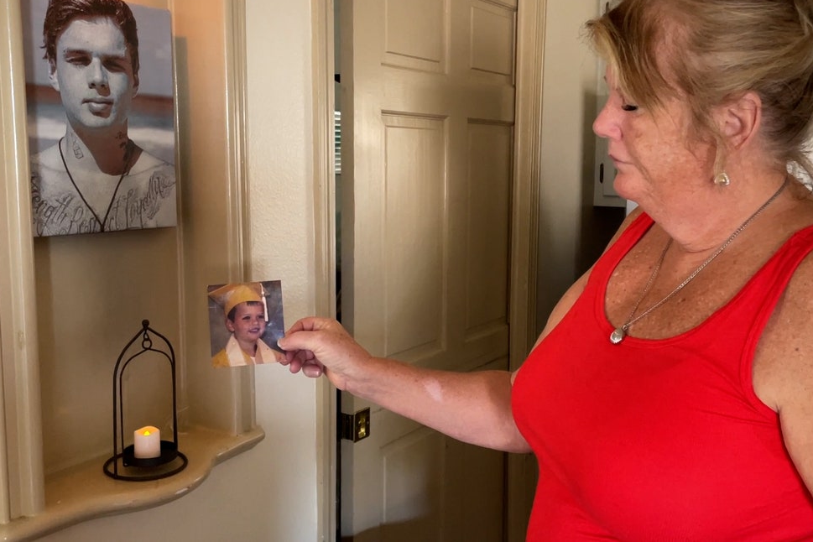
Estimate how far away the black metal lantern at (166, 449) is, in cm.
128.1
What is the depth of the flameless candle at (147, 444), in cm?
125.7
